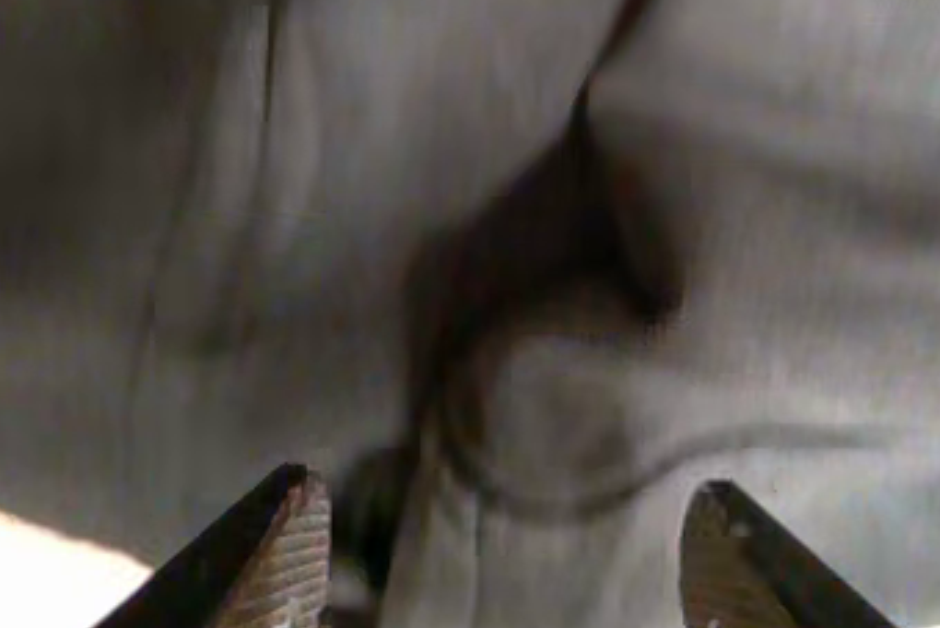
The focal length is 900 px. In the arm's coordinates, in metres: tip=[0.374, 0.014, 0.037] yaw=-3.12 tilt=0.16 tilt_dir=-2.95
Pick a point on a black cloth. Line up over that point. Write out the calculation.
Black cloth: pixel (537, 385)
Going straight down, the gripper lands at: (463, 316)
Error right in the image: about 0.011 m
Error up in the image: about -0.010 m
Image right, in the arm's axes = (cos(yaw), sin(yaw)) = (cos(-3.12), sin(-3.12)) = (-1.000, -0.022)
Image up, in the arm's axes = (-sin(yaw), cos(yaw)) = (0.022, -1.000)
Move = error right * image right + error up * image up = 0.011 * (-1.000, -0.022) + (-0.010) * (0.022, -1.000) = (-0.011, 0.010) m
Goal = tip + move = (0.374, 0.014) + (-0.011, 0.010) = (0.363, 0.024) m
Distance to move = sqrt((-0.011)^2 + 0.010^2) = 0.015 m
Lined up before moving (within 0.02 m)? 0.015 < 0.02, so yes
